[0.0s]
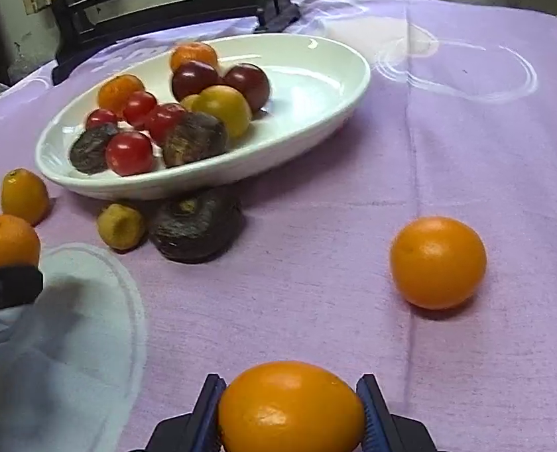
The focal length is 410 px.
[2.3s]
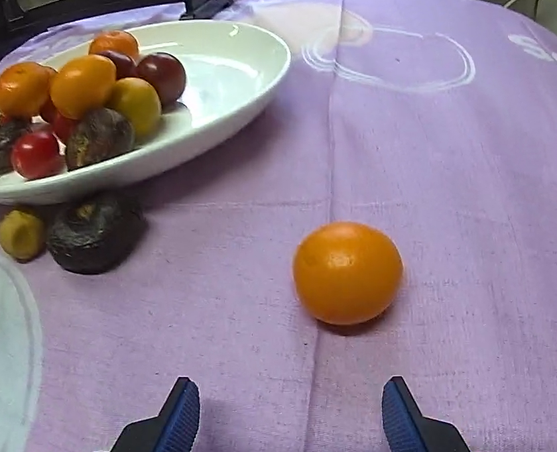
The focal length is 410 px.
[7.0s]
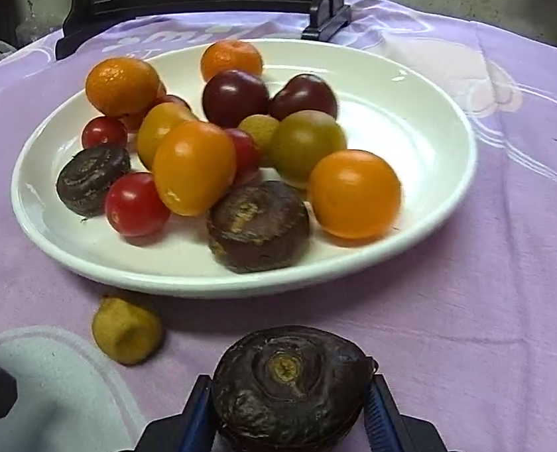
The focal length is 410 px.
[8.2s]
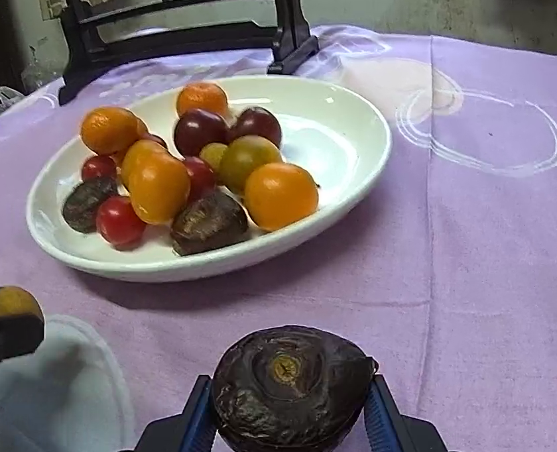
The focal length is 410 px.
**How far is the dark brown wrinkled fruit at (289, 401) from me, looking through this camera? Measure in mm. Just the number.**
102

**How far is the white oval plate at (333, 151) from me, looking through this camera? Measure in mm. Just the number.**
290

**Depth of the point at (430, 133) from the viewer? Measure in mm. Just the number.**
300

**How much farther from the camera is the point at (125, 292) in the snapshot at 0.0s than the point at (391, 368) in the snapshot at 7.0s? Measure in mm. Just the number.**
52

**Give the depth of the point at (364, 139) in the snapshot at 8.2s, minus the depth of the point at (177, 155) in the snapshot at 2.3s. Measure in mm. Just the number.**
87

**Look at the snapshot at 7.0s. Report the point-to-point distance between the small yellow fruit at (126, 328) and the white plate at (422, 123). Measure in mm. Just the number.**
202

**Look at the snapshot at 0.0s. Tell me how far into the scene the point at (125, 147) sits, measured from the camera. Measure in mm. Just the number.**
239

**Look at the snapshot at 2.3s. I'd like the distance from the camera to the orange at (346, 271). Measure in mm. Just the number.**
131

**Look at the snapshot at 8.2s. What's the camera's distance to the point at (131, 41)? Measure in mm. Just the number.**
540

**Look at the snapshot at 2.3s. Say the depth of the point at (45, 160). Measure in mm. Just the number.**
210

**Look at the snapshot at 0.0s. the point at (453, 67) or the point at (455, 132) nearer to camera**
point at (455, 132)

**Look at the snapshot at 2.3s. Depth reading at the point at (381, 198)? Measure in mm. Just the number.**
196

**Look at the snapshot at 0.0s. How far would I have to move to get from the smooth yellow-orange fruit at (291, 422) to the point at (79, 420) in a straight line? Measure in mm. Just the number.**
108

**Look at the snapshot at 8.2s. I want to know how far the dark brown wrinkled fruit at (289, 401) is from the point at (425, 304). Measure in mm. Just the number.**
109

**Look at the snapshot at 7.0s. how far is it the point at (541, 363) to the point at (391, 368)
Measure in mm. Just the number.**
65

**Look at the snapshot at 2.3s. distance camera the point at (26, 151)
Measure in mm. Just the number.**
203

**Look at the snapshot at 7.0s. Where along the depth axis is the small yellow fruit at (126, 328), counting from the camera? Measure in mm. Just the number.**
136

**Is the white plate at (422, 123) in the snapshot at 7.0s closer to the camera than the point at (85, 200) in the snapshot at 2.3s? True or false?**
false

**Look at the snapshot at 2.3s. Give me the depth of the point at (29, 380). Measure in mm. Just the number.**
135

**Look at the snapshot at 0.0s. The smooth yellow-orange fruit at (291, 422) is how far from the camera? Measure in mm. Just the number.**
88

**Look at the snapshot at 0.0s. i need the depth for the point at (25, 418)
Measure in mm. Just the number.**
144

